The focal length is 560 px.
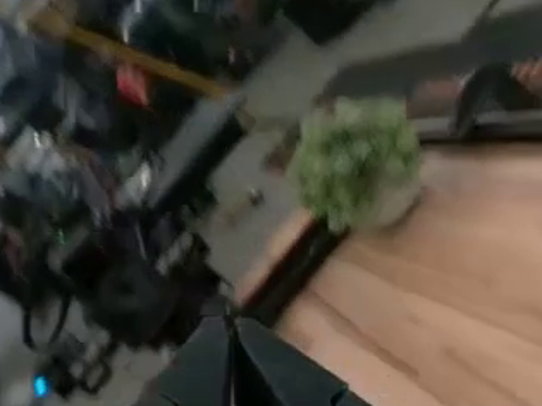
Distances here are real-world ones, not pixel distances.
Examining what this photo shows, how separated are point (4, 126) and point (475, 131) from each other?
419.8 centimetres

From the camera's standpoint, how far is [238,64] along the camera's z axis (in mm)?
5222

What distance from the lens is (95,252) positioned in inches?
19.85

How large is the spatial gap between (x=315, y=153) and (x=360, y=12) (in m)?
4.991

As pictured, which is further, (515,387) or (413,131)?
(413,131)

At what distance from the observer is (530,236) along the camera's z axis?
498 mm

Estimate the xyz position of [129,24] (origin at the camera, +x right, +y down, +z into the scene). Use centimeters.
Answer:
(-124.6, -155.4, 481.4)

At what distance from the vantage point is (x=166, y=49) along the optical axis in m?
4.972

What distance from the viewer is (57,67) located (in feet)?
13.702

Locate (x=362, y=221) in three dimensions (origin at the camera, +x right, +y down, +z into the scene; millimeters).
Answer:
(96, 21, 632)

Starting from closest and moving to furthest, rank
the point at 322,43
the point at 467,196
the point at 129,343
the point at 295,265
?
the point at 129,343
the point at 467,196
the point at 295,265
the point at 322,43

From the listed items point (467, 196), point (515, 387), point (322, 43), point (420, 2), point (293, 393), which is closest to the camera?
point (293, 393)

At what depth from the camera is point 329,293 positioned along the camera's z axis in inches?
26.05

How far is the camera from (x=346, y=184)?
1.971 ft

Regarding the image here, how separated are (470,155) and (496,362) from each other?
0.290 meters

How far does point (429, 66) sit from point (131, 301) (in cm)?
313.2

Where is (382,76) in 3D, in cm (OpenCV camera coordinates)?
(69.3, -80.7, 379.9)

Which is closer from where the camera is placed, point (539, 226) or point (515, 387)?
point (515, 387)

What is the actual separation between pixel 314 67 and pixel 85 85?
2.078 meters

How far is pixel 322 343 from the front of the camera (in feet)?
1.966

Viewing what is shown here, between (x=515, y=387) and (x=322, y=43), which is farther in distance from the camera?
(x=322, y=43)

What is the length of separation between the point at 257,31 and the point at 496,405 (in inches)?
201.21

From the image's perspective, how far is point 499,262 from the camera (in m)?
0.502
